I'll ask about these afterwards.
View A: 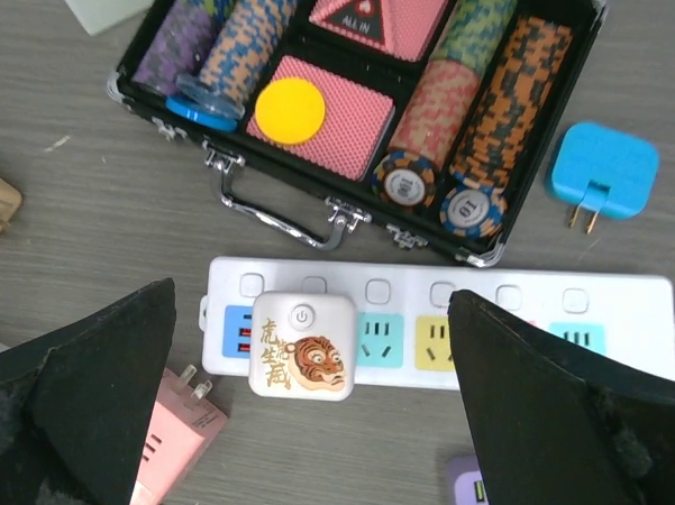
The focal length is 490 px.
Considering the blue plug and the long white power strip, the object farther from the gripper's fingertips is the blue plug.
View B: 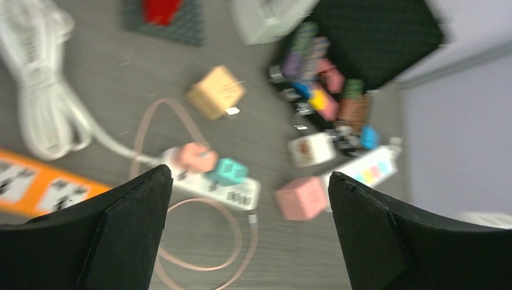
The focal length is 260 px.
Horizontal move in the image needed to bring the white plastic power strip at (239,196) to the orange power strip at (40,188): left.
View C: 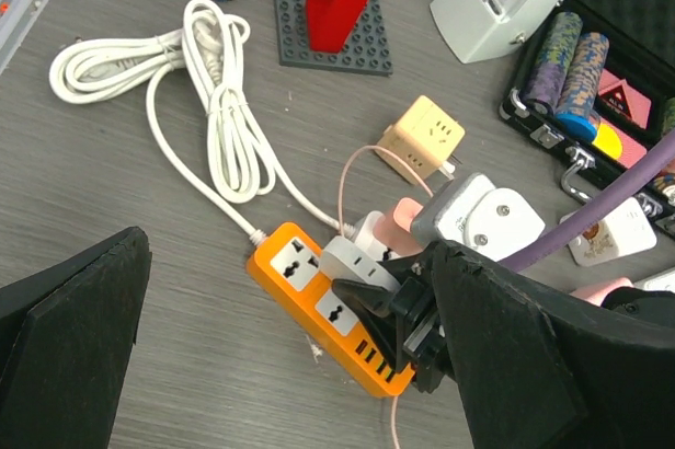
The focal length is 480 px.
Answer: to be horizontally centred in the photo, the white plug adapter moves left.
